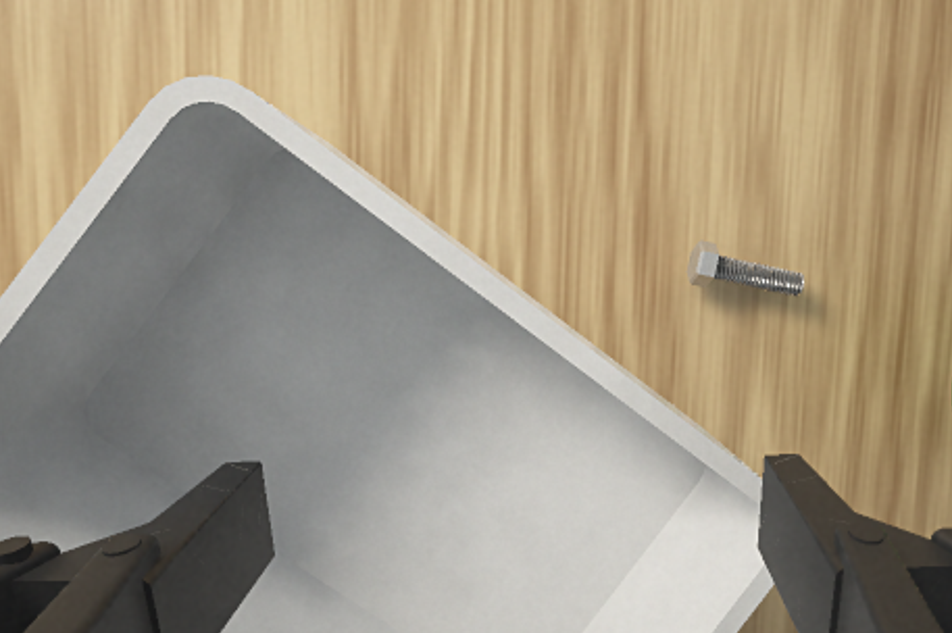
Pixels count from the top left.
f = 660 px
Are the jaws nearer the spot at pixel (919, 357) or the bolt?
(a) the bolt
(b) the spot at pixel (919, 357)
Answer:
a
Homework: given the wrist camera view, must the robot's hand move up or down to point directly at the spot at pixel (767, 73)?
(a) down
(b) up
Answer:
b
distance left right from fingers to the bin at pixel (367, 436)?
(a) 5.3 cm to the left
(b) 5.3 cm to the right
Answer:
a
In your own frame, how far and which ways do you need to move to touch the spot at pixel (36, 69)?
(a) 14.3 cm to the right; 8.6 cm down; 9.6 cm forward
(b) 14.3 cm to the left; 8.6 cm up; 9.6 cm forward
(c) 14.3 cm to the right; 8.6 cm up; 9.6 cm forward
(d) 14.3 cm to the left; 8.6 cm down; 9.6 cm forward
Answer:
b
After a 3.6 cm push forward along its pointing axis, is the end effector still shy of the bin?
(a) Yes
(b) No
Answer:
a
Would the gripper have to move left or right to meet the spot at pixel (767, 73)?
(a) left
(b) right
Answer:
b
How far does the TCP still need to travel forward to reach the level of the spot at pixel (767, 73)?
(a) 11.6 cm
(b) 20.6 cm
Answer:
a
